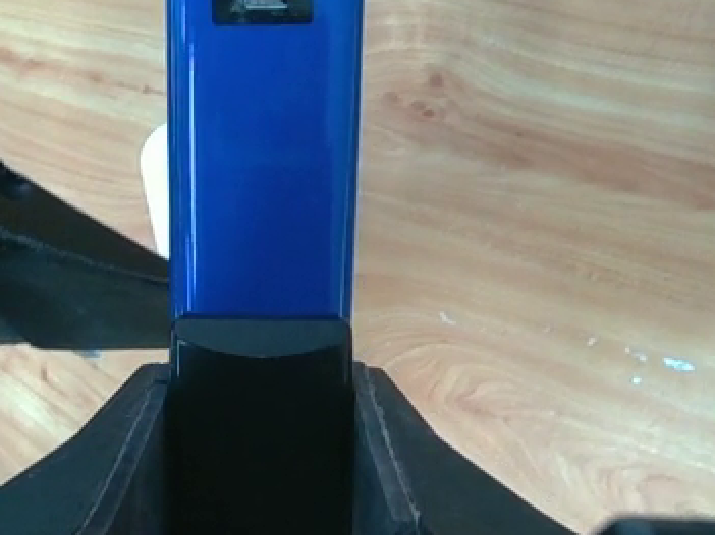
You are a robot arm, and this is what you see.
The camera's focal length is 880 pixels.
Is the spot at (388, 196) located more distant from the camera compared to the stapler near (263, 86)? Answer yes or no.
Yes.
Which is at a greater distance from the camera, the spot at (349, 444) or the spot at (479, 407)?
The spot at (479, 407).
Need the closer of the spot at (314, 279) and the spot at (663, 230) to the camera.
The spot at (314, 279).
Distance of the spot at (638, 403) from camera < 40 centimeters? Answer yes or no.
Yes.
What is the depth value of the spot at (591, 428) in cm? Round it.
~29 centimeters.
